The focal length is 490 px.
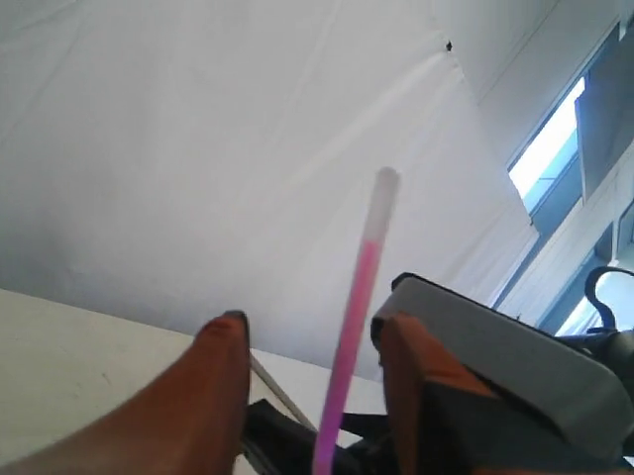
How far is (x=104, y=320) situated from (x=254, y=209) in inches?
11.35

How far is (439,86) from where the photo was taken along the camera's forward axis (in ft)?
3.446

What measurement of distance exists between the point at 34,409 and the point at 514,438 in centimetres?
47.5

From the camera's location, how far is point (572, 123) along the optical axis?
2.282 meters

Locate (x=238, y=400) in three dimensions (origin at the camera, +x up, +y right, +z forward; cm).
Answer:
(-3.9, -1.7, 10.5)

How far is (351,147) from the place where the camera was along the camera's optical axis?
93.3cm

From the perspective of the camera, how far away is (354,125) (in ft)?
3.004

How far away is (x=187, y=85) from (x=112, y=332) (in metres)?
0.347

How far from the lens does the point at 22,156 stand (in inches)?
22.30

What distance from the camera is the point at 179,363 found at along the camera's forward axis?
0.290 ft

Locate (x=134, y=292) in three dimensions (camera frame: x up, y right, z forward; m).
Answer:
(-0.117, -0.277, 0.748)

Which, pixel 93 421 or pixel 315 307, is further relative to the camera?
pixel 315 307

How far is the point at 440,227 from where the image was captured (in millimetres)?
1261

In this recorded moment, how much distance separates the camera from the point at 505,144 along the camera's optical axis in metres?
1.664

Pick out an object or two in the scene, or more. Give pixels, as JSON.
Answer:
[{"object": "thin flexible stick", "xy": [349, 327]}]

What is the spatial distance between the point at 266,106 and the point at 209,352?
2.302 feet

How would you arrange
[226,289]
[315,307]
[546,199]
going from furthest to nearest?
[546,199]
[315,307]
[226,289]

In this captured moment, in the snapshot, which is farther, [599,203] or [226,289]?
[599,203]
